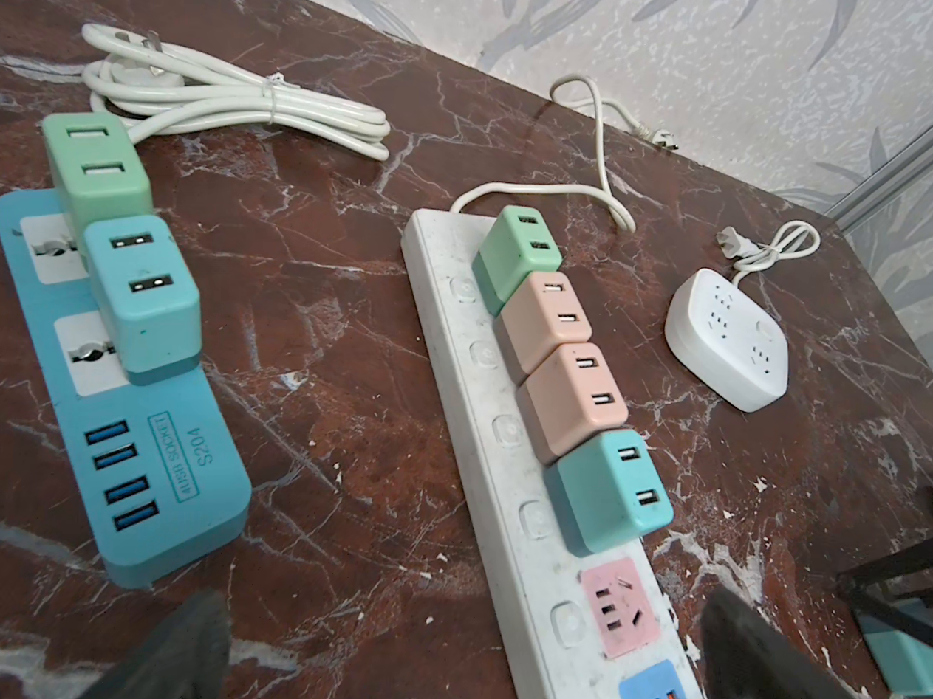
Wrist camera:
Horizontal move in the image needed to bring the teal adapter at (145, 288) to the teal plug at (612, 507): right.
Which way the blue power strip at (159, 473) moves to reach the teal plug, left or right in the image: right.
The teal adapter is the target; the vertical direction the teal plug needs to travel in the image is up.
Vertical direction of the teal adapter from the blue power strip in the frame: up
